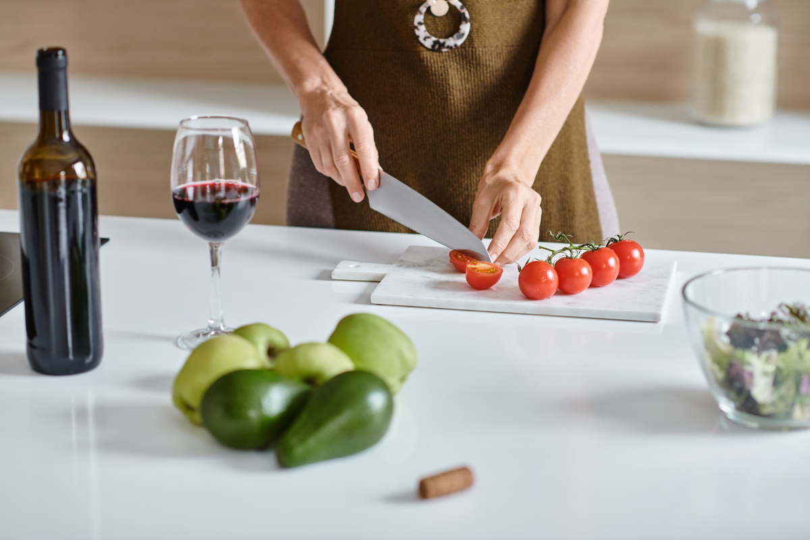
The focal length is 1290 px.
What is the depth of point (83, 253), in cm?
115.4
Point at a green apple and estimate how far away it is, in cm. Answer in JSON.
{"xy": [212, 370], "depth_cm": 107.6}
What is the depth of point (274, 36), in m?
1.900
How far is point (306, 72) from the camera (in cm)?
181.4
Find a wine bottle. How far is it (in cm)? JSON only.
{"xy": [58, 234], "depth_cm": 113.9}
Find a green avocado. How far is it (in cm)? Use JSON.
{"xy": [337, 420], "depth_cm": 102.9}
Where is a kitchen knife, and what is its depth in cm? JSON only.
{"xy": [416, 210], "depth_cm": 157.1}
